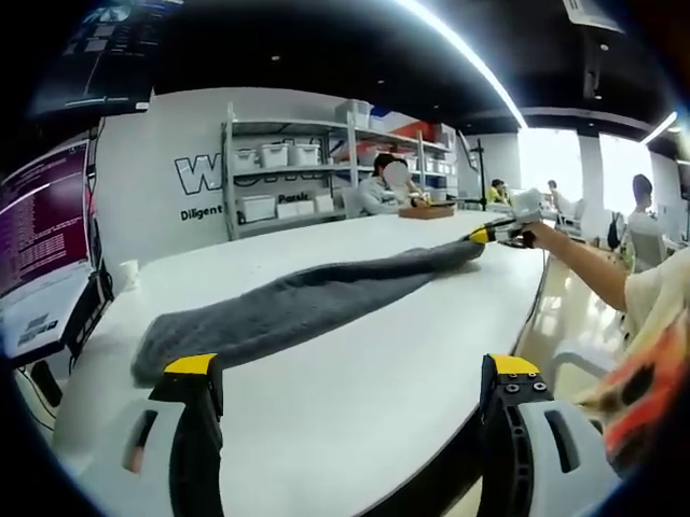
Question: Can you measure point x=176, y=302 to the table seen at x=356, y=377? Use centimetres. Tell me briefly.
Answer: 43 cm or so.

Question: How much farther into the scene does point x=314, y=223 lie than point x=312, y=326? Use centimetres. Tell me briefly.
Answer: Point x=314, y=223 is 271 cm farther back.

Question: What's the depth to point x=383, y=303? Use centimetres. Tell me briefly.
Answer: The camera is 37 cm from point x=383, y=303.

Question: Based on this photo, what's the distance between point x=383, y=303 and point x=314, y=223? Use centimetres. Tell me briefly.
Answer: 275 cm or so.

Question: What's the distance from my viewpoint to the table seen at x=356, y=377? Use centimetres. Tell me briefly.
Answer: Roughly 22 cm.

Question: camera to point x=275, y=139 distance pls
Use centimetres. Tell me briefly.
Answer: Maybe 255 cm.

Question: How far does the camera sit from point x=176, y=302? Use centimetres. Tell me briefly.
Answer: 39 cm, roughly.

